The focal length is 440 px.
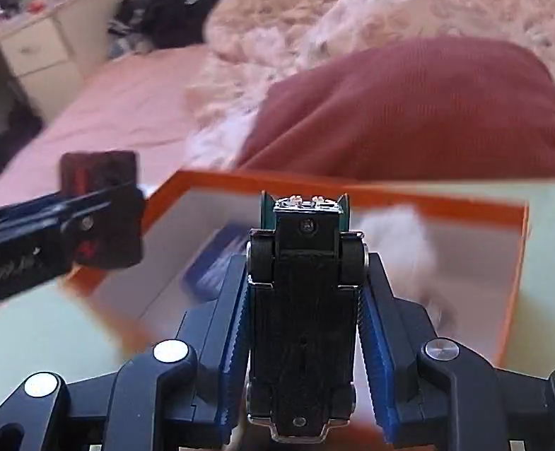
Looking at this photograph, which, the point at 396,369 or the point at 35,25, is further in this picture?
the point at 35,25

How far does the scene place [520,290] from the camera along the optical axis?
228 millimetres

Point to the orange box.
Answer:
(512,282)

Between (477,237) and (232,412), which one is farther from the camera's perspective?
(477,237)

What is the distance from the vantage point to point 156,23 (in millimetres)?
1123

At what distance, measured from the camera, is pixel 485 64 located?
353 mm

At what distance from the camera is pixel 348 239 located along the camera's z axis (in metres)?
0.104

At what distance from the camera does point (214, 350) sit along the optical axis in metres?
0.082

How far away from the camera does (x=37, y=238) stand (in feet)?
0.432

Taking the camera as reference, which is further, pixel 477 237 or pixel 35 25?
pixel 35 25

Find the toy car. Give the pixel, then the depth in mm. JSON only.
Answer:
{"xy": [303, 311], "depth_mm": 102}

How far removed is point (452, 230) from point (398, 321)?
155 millimetres

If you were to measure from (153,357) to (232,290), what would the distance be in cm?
2.8

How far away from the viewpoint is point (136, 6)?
1.153 meters

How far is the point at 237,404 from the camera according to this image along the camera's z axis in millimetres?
79

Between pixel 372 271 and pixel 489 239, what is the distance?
0.143 m

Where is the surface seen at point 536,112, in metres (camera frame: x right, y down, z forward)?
(0.225, -0.090, 0.318)

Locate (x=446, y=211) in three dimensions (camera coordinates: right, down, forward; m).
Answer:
(0.090, -0.005, 0.220)

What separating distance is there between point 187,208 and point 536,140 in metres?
0.285
